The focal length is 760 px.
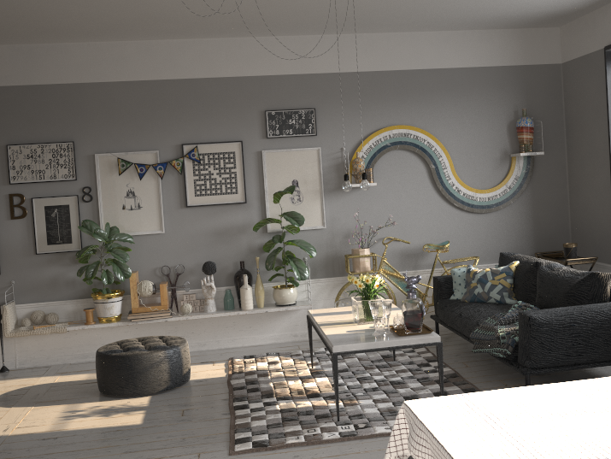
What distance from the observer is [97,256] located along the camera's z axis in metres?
7.02

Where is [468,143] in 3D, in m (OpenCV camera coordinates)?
(1.67, -0.88, 7.63)

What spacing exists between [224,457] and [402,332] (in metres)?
1.41

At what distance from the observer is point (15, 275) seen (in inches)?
285

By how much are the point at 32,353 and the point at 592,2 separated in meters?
6.07

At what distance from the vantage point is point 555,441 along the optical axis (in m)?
2.12

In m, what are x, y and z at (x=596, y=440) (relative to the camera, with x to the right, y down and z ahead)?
(0.82, 0.59, 2.10)

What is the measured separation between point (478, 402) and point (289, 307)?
4.74 m

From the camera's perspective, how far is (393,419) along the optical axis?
15.8 ft

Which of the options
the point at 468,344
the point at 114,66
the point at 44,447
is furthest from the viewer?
the point at 114,66

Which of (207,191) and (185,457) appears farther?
(207,191)

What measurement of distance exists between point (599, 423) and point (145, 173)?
5.67 meters

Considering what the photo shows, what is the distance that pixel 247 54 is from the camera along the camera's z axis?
734 centimetres

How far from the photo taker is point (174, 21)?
649 cm

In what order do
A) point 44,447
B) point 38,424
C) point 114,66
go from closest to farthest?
point 44,447, point 38,424, point 114,66

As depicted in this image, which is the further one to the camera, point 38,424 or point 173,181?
point 173,181

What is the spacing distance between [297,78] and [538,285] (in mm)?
3111

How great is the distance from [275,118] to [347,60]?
93cm

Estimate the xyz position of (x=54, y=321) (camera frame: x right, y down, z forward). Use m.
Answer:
(-2.30, 0.85, 7.14)

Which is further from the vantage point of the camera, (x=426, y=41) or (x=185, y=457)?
(x=426, y=41)

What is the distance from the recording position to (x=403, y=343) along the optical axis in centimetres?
488

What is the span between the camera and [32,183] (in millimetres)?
7200

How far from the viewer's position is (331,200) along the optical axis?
7.51 meters
